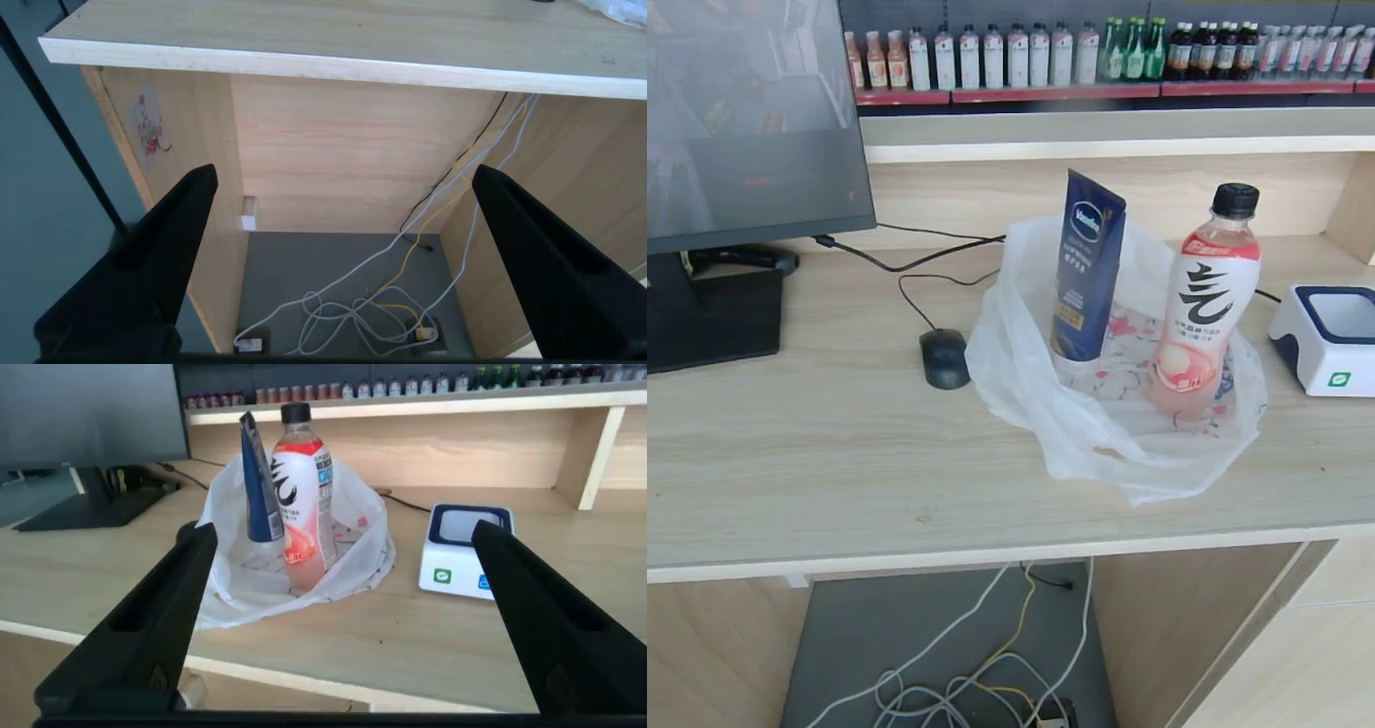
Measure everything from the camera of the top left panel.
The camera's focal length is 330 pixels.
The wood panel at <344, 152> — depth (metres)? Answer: 1.046
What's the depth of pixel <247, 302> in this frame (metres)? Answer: 1.164
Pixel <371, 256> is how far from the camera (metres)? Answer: 1.312
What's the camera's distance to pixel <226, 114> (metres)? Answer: 0.804
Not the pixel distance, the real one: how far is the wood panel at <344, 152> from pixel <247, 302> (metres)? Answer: 0.607
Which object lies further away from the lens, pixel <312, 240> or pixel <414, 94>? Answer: pixel <312, 240>
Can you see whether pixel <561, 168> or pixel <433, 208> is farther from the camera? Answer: pixel <433, 208>
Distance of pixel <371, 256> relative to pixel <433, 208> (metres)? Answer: 0.293
